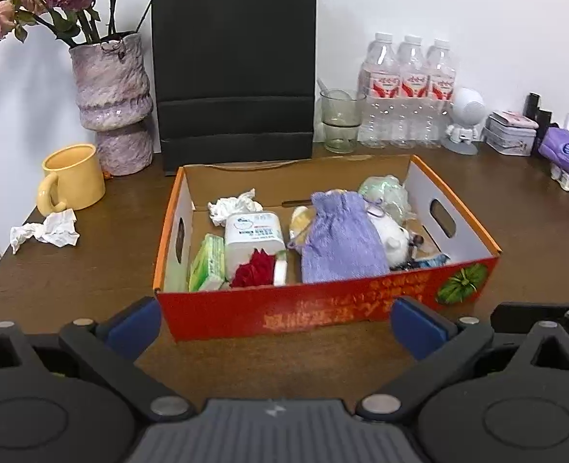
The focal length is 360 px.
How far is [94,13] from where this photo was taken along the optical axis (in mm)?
397

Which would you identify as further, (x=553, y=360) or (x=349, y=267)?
(x=349, y=267)

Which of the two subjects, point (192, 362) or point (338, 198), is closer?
point (192, 362)

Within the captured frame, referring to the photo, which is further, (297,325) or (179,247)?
(179,247)

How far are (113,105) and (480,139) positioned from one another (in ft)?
2.580

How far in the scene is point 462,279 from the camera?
0.324 metres

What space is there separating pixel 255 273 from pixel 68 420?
279 mm

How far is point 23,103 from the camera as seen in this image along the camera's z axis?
576mm

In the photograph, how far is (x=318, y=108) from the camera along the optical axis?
0.669 metres

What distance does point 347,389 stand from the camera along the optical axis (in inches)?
11.25

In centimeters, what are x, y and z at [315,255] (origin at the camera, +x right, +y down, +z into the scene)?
(3.2, 2.4, 37.2)

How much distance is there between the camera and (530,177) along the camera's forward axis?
2.005 feet

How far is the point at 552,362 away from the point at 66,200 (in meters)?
0.586

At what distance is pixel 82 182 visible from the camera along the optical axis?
48.4cm

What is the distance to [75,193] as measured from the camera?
0.485 metres

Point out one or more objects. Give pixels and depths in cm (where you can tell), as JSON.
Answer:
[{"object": "white bottle", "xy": [254, 237], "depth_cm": 38.1}, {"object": "brown wooden table", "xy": [497, 196], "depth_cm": 54.6}, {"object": "green packet", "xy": [208, 261], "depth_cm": 34.3}, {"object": "pale green mesh sponge", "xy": [385, 192]}, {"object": "red flower", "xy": [257, 269], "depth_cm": 33.3}, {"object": "crumpled tissue", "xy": [232, 203], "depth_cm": 43.6}]

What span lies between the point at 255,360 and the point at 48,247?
1.108 ft

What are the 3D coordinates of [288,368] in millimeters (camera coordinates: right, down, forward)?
(4, 121, 304)
